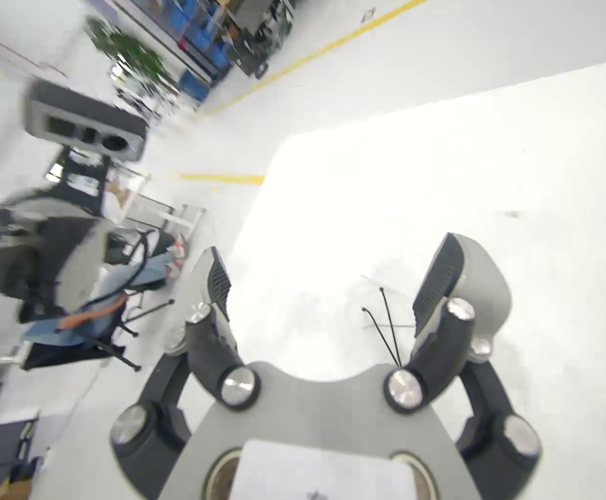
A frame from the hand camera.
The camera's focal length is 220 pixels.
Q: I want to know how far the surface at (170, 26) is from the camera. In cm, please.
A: It's 335.8 cm away.
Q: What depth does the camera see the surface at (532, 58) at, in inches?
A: The surface at (532, 58) sits about 30.6 in away.
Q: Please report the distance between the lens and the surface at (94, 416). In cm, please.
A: The surface at (94, 416) sits about 262.0 cm away.
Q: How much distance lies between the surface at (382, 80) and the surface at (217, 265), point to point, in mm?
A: They're about 1797 mm apart.
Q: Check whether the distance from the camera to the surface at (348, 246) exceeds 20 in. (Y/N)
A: N
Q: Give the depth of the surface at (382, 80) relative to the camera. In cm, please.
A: It's roughly 134.4 cm from the lens.
